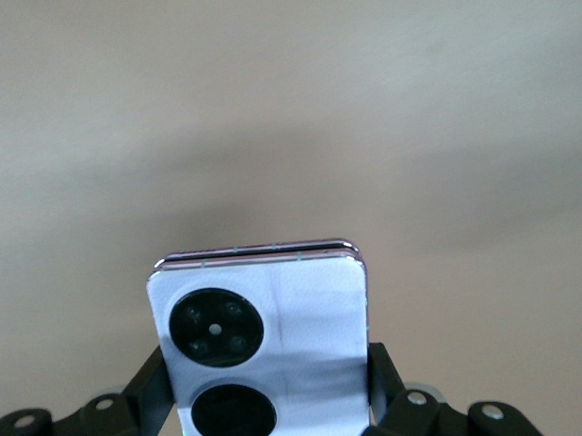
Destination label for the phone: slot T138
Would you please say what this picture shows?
A pale folding-style phone with two round black circles on its face is held between two black gripper fingers, above a plain surface.

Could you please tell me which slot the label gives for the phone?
Slot T138

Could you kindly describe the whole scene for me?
A pale, silvery phone with large round black circles on its face stands between two dark gripper fingers at the bottom of the view. Behind it is a plain, blurry beige-grey surface with soft shadows across it.

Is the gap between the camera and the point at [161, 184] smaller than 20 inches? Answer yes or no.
yes

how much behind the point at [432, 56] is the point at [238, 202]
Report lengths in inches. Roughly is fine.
2 inches

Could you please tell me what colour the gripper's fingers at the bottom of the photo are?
Black

